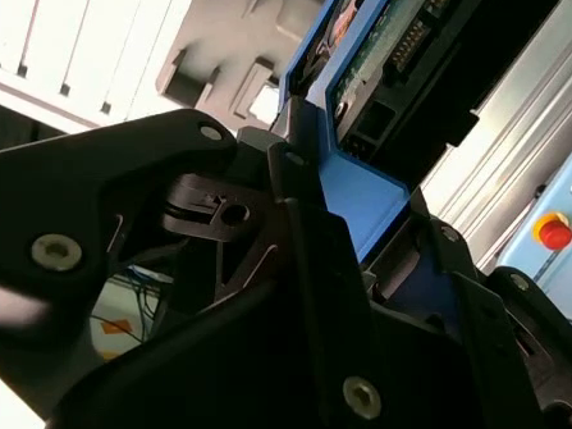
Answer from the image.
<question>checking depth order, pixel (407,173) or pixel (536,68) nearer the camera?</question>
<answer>pixel (407,173)</answer>
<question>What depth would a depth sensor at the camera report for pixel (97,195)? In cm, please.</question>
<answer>8 centimetres</answer>
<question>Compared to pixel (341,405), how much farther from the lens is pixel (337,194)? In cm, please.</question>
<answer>6 centimetres</answer>
